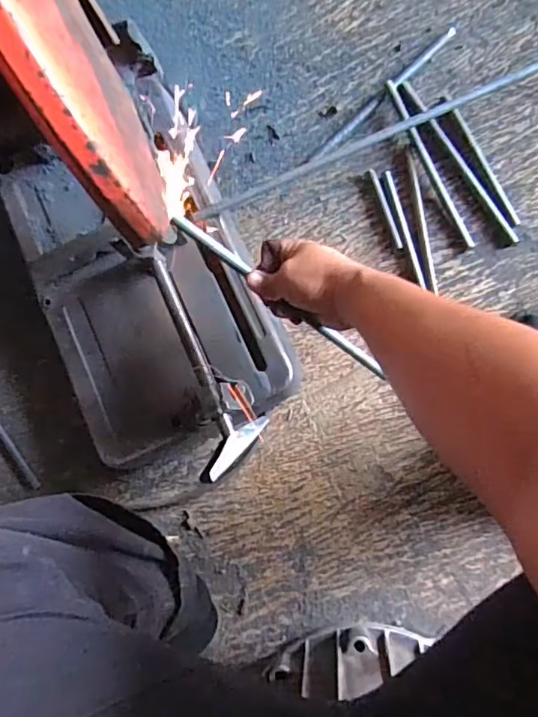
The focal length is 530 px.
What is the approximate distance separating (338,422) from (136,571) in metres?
0.289

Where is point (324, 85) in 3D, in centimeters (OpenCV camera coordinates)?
(7.5, -36.7, 70.8)

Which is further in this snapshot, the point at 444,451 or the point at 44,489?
the point at 44,489

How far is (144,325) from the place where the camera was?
2.096 ft

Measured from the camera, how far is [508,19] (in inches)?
26.84

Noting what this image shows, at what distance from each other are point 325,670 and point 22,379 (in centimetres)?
52.9

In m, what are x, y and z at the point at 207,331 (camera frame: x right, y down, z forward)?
(-0.073, -0.031, 0.624)

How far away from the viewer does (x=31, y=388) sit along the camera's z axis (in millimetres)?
726

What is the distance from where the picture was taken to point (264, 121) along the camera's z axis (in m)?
0.715

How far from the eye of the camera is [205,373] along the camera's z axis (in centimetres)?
57.6

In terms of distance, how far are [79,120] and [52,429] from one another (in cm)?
53.5

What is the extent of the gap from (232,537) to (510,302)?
0.449 m

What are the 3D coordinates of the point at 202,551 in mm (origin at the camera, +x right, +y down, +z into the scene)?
(-83, 241, 662)

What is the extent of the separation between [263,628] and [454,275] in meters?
0.493

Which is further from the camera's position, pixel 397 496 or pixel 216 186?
pixel 216 186

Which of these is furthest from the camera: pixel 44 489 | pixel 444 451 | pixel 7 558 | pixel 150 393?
pixel 44 489

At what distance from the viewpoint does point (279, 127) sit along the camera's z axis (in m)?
0.711

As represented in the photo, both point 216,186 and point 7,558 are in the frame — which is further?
point 216,186

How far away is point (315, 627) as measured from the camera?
0.634 m

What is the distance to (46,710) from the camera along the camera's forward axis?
295 mm

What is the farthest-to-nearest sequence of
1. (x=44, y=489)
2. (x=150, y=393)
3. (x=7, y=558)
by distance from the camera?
(x=44, y=489), (x=150, y=393), (x=7, y=558)

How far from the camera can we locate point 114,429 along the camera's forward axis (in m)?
0.625

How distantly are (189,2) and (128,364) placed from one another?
1.749 feet
